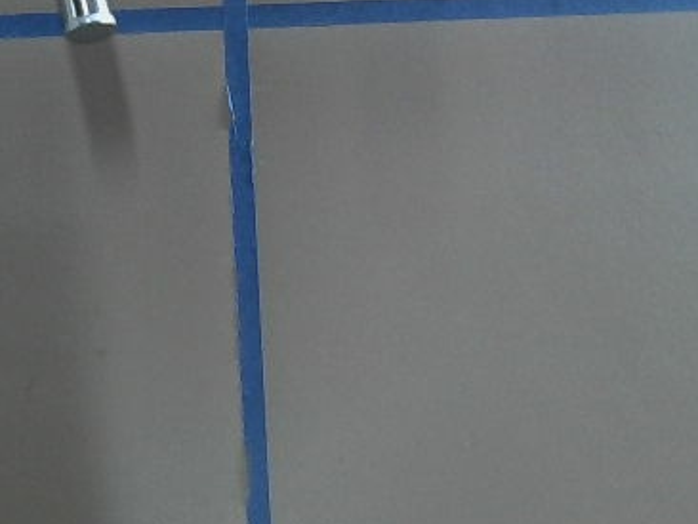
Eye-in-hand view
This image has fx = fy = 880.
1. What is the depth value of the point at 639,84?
39.2cm
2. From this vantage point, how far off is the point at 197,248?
36.6cm
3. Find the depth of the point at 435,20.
37.8cm
